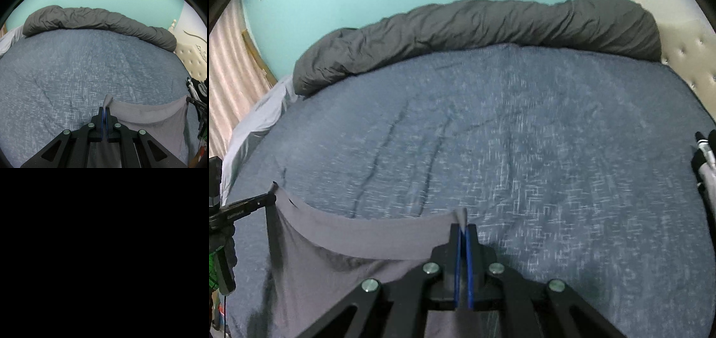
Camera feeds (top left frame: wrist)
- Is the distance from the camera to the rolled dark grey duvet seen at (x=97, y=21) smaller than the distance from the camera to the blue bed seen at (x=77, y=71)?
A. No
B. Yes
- A.
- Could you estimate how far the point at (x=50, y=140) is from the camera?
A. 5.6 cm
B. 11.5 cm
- B.
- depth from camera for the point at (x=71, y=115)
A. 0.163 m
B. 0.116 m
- A.
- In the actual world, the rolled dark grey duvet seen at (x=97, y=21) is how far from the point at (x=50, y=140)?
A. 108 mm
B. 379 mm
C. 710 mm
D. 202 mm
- C.
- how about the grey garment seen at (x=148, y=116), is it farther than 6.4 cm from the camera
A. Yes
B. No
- A.
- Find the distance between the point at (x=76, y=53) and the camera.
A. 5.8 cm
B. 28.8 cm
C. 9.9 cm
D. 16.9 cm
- B.
